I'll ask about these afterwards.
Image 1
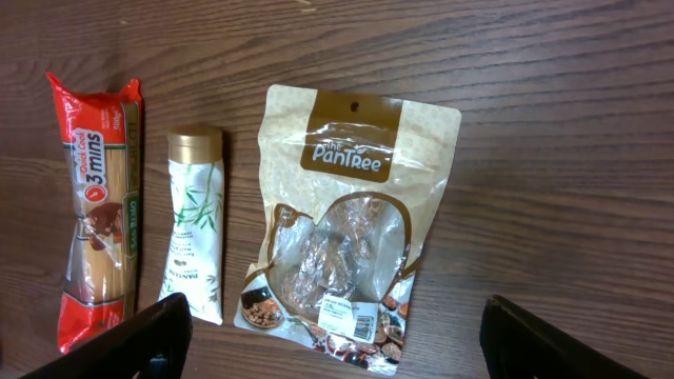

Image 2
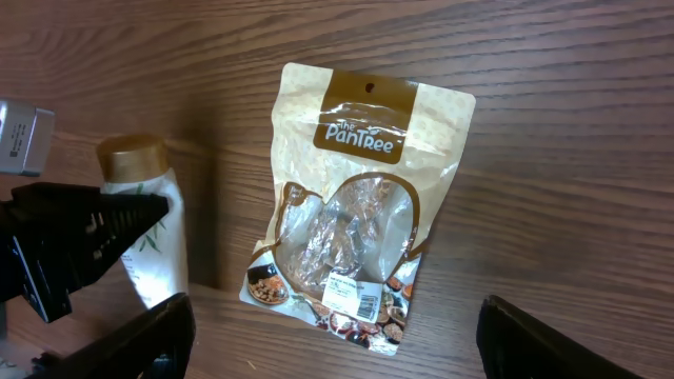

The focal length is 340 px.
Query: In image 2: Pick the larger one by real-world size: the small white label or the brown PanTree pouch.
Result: The brown PanTree pouch
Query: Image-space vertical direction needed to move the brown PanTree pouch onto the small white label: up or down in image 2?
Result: Down
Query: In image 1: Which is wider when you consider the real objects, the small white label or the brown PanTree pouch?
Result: The brown PanTree pouch
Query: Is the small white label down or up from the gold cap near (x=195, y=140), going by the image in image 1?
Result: Down
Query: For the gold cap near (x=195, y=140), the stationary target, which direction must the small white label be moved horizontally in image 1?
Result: Left
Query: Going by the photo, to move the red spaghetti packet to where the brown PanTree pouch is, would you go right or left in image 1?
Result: Right
